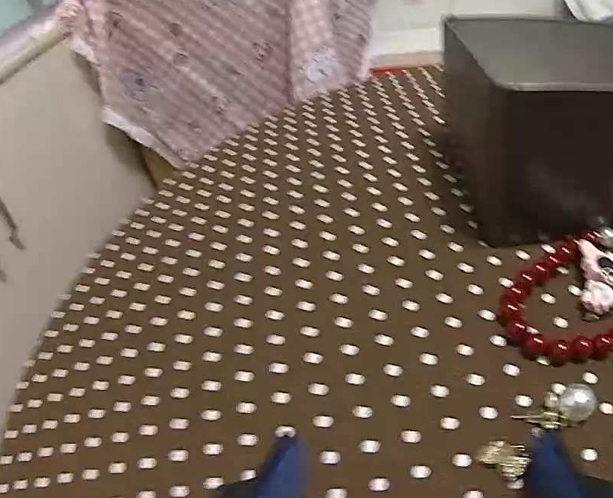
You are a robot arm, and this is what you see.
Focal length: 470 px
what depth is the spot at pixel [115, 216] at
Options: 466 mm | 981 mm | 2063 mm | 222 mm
981 mm
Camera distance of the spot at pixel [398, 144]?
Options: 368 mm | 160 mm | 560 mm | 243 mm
243 mm
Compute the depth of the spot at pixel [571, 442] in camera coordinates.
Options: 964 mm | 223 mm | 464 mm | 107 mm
107 mm
